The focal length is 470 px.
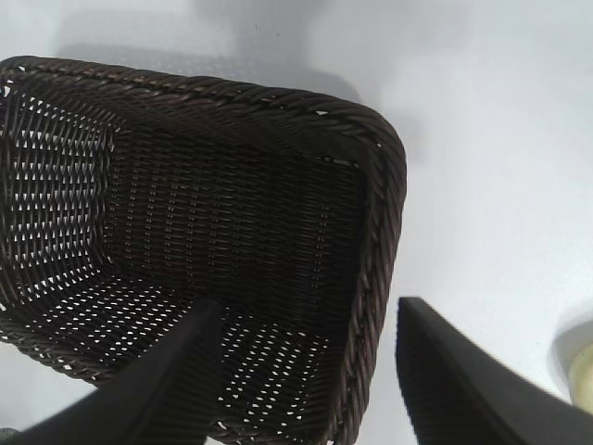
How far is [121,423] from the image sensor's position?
0.07 m

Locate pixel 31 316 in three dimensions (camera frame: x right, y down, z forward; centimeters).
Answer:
(-18.9, 7.4, 33.7)

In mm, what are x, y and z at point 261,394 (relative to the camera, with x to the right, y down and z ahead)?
(-22, 108, 281)

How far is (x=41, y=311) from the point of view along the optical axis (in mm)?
343

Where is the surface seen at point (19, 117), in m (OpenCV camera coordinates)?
(-0.195, -0.066, 0.334)

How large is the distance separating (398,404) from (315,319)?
0.08m

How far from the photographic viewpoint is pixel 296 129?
252 mm

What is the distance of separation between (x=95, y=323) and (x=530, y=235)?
29.2 cm

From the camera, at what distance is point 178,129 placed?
35.1 cm

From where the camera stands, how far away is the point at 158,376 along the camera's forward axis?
0.271 feet

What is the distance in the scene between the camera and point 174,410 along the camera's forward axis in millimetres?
83

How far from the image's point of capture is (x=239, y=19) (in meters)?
0.35

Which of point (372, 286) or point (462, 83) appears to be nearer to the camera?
point (372, 286)

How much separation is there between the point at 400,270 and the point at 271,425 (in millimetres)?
122

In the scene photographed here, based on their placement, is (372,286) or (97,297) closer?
(372,286)

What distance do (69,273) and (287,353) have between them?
18.8 centimetres

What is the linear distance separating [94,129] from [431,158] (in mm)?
257

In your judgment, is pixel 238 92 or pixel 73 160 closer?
pixel 238 92

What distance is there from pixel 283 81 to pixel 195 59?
7.4cm

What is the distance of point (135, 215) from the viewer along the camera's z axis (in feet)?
1.25

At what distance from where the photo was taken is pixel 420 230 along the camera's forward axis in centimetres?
30.3
